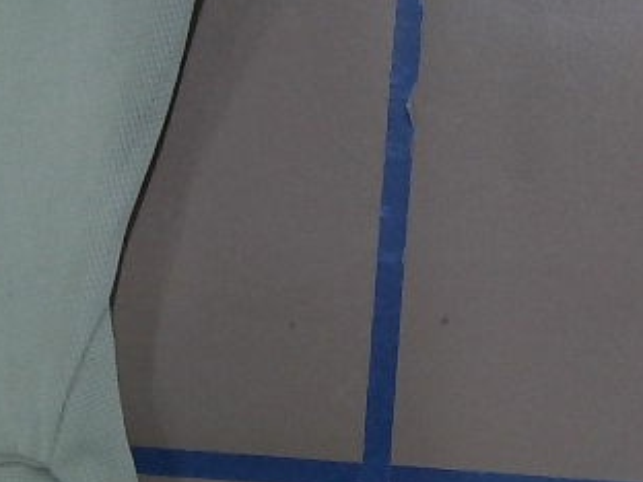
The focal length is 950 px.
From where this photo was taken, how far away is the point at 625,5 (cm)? 33.5 cm
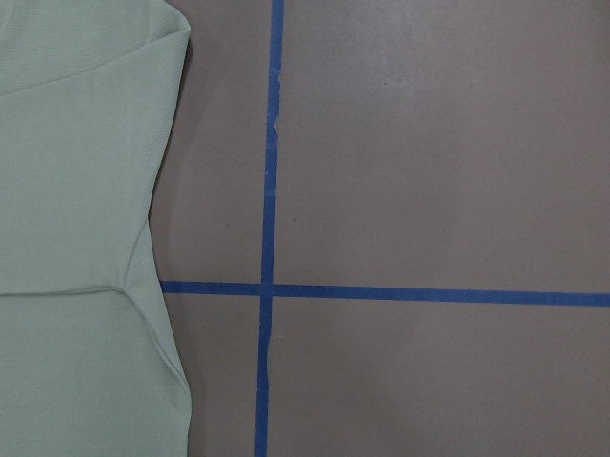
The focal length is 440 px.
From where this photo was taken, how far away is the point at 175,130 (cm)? 36.6 cm
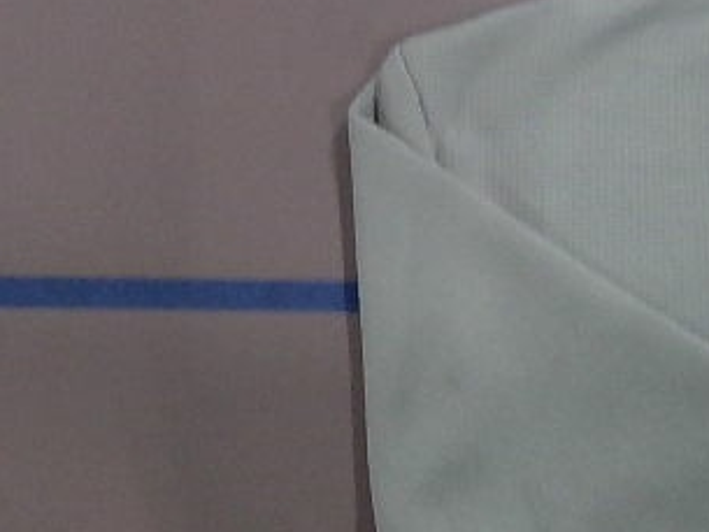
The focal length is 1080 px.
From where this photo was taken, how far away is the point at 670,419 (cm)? 33.4 cm
